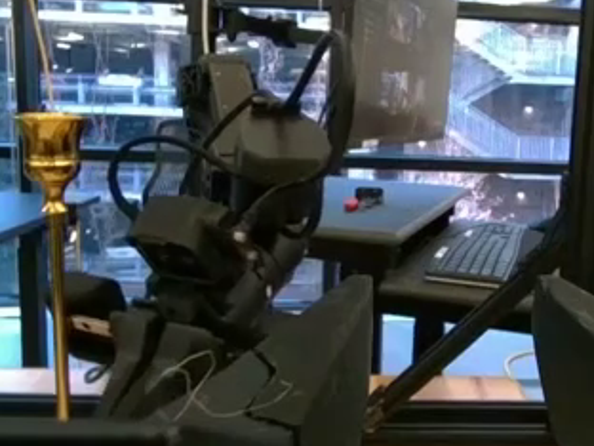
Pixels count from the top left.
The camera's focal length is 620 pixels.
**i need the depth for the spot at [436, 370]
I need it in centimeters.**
Around 63 cm.

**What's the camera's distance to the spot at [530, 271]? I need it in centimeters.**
61 cm, roughly.

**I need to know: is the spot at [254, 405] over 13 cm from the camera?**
no

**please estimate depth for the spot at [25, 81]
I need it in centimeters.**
It's roughly 336 cm from the lens.

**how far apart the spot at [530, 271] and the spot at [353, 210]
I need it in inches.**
24 in

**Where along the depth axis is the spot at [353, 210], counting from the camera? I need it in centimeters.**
119 cm or so.

